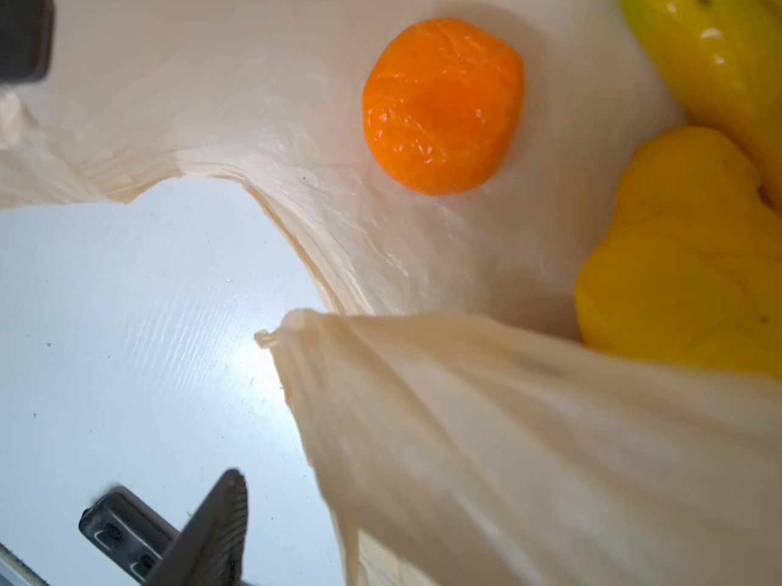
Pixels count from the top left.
To grab the yellow lemon, should the gripper move toward the left or right side of the image?
Answer: right
If I tell someone standing where the camera is to look left of the orange tangerine @ (444, 106) to find the yellow lemon, is that correct advice?
Answer: no
If you slide a card upward over the picture from the bottom, which of the orange tangerine @ (444, 106) or the yellow lemon disappears sooner?
Answer: the yellow lemon
